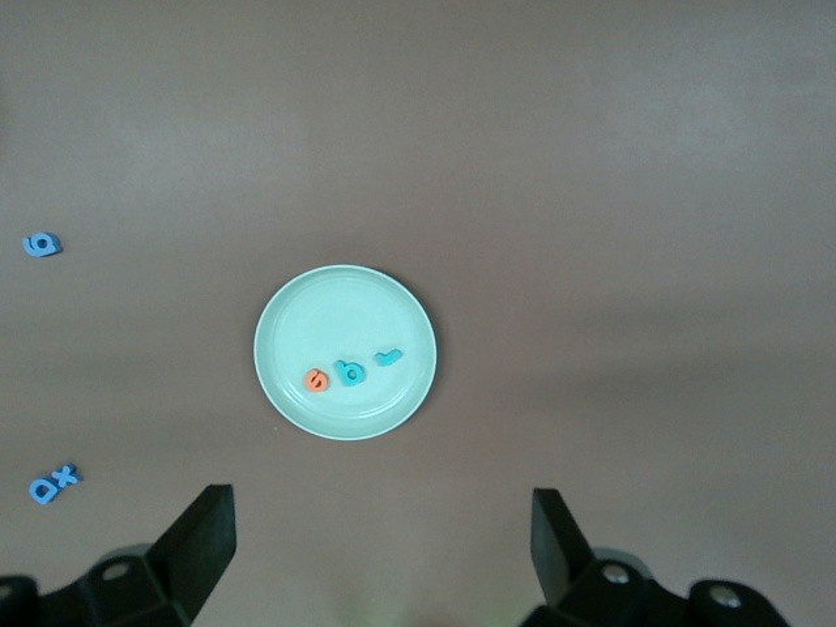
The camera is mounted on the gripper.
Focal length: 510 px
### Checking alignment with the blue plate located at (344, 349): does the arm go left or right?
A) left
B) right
A)

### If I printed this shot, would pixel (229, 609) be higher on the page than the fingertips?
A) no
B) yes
A)

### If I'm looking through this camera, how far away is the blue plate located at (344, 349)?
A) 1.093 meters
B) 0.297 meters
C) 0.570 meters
C)

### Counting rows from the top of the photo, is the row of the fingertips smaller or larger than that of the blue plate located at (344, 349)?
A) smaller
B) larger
B)

